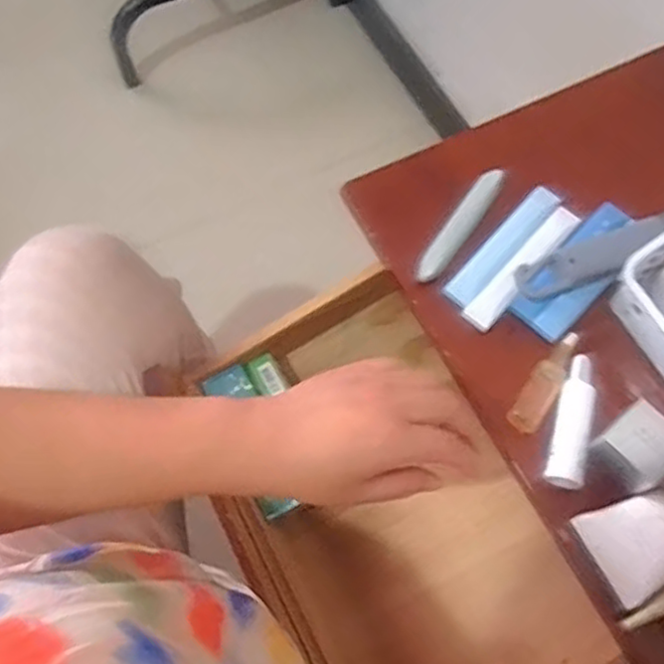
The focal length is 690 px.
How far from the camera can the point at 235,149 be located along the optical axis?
135.9 centimetres

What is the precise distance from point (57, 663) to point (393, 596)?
14.13 inches

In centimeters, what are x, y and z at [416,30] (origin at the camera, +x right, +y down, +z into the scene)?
(15.1, -53.7, 121.7)

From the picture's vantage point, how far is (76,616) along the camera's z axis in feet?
0.984

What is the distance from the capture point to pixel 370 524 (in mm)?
604

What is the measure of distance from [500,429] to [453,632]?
18.9cm

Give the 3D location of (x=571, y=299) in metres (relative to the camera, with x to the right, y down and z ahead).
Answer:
(0.178, -0.024, 0.514)

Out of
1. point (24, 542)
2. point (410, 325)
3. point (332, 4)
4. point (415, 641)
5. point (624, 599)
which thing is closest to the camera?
point (624, 599)

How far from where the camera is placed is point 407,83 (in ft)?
4.202

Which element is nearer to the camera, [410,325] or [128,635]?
[128,635]

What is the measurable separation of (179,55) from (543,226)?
93.8cm

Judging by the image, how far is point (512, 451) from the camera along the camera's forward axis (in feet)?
1.634

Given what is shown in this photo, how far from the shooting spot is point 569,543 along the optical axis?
469 mm

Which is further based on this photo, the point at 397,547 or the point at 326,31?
the point at 326,31

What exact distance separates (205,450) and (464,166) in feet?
1.109

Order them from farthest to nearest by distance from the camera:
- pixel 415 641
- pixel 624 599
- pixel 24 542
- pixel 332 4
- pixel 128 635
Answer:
pixel 332 4
pixel 415 641
pixel 24 542
pixel 624 599
pixel 128 635

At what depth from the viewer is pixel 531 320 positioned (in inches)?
20.36

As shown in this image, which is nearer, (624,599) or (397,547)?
(624,599)

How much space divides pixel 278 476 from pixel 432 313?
20.1cm

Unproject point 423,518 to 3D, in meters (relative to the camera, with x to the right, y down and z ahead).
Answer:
(0.079, 0.160, 0.595)

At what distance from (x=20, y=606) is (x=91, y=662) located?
4.1 centimetres

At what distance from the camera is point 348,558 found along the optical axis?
59.8cm

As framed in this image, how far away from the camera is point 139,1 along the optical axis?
107.2 cm
